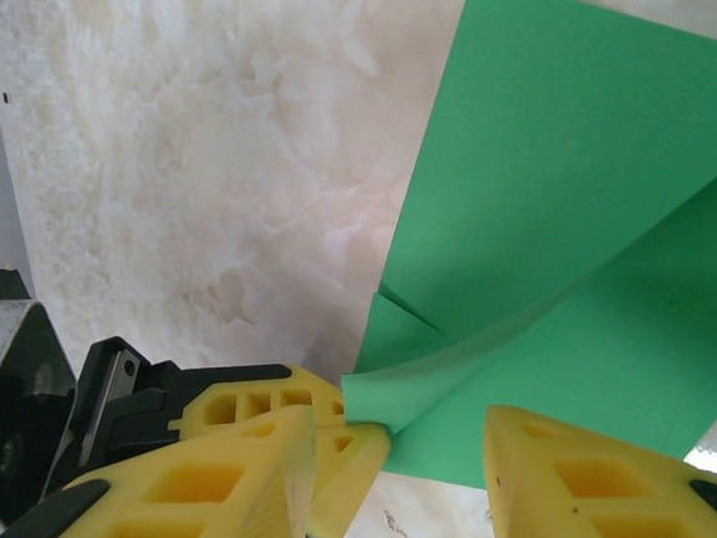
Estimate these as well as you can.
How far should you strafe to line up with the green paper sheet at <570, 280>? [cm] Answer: Roughly 4.2 cm to the right.
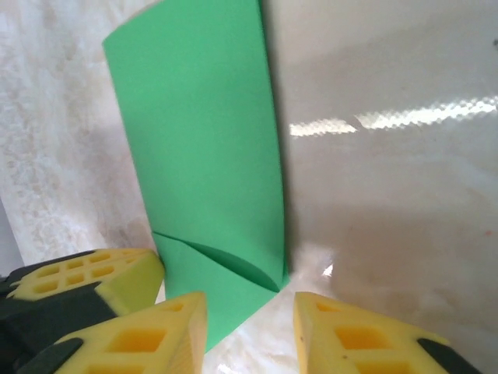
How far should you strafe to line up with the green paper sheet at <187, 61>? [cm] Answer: Roughly 2.2 cm to the left.
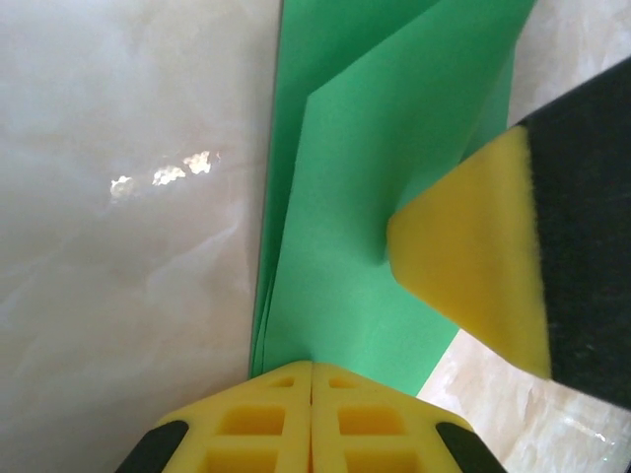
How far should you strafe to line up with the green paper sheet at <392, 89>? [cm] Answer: Roughly 1.9 cm to the right.
